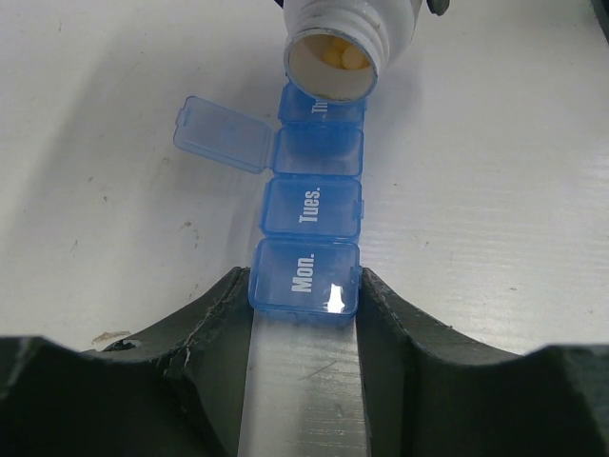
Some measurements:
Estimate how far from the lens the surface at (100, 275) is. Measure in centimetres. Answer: Approximately 16.5 cm.
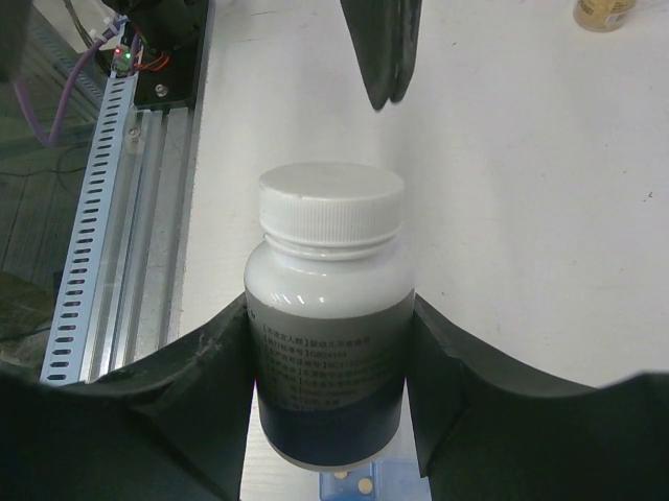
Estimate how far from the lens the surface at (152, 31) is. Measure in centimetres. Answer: Approximately 43.8 cm.
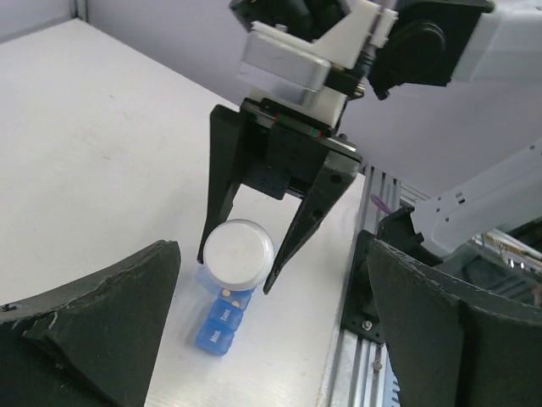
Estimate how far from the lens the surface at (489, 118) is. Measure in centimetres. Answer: Approximately 61.9 cm.
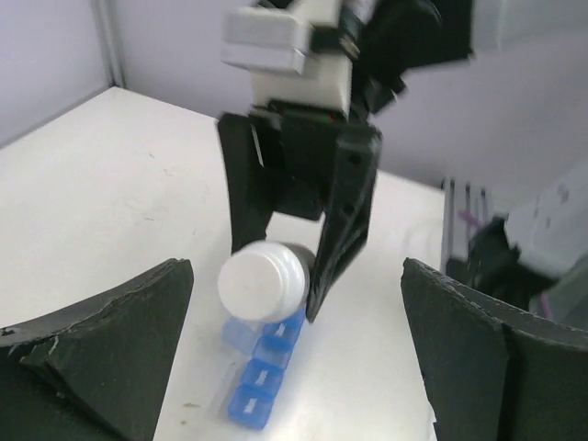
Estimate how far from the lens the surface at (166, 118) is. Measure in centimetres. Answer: Approximately 69.1 cm.
